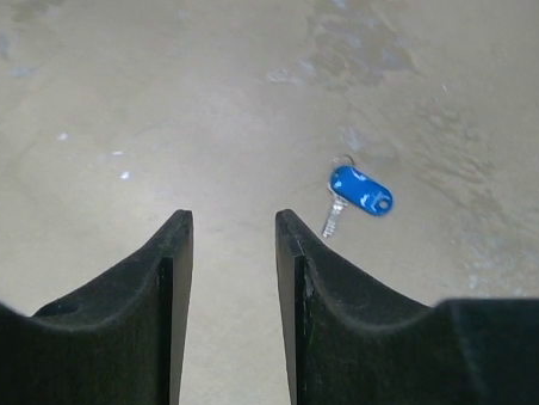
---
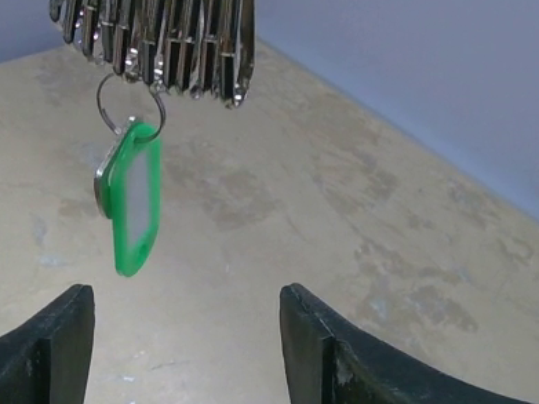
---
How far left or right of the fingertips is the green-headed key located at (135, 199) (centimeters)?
Left: 1.3 cm
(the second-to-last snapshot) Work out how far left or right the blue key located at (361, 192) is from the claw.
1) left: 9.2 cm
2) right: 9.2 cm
2) right: 9.2 cm
